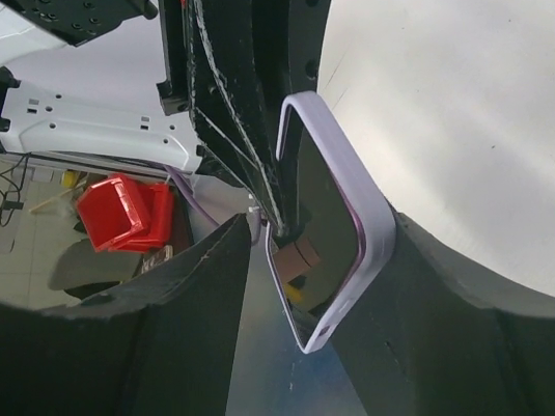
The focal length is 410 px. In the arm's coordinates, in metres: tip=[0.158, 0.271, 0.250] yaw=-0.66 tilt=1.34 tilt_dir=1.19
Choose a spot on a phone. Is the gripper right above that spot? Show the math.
Phone: at (343, 245)
Where the gripper would land: (330, 222)
Offset right in the image ~ 0.006 m
Offset up in the image ~ -0.009 m
Image right, in the arm's axes = (cos(yaw), sin(yaw)) = (cos(-0.66), sin(-0.66)) = (0.790, -0.613)
Image up, in the arm's axes = (-sin(yaw), cos(yaw)) = (0.613, 0.790)
Move = offset right * image right + offset up * image up = 0.006 * (0.790, -0.613) + (-0.009) * (0.613, 0.790) = (-0.001, -0.011) m
Target = tip + move = (0.158, 0.271) + (-0.001, -0.011) = (0.157, 0.260) m
Length of the move = sqrt((-0.001)**2 + (-0.011)**2) = 0.011 m
Lined up (within 0.02 m)? 0.011 < 0.02, so yes
